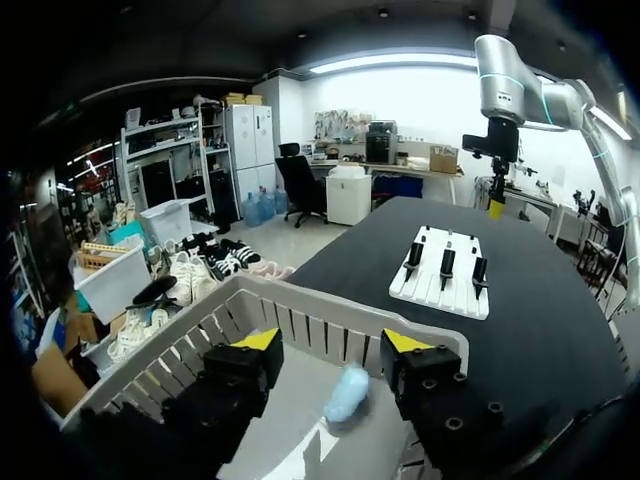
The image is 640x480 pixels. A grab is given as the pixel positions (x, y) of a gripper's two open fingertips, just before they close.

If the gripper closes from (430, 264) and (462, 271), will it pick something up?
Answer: Yes

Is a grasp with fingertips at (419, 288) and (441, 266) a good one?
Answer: No

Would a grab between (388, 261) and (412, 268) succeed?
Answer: No

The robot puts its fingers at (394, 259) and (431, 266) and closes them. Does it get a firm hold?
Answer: Yes

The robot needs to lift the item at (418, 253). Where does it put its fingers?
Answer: [[399, 262], [423, 268]]

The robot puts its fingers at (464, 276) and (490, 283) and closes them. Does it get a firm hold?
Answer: Yes

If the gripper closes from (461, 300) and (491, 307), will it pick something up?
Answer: No

